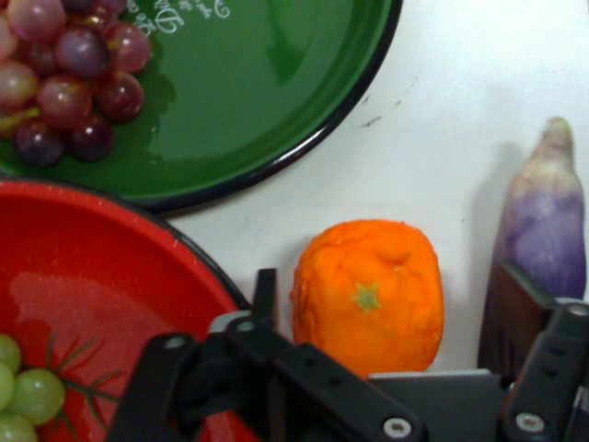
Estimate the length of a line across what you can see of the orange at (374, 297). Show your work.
Real size ≈ 5.8 cm
Edges: (291, 302), (443, 294)
Size in pixels = √((443 - 291)² + (302 - 294)²) = 152 px
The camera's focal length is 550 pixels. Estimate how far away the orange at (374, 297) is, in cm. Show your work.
Distance from the camera = focal length · real size / size in pixels = 550 · 5.8 / 152 = 21.0 cm
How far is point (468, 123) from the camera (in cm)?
27.1
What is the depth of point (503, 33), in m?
0.28
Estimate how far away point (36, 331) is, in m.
0.24
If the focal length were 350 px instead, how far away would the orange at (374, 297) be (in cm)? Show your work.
Distance from the camera = focal length · real size / size in pixels = 350 · 5.8 / 152 = 13.4 cm
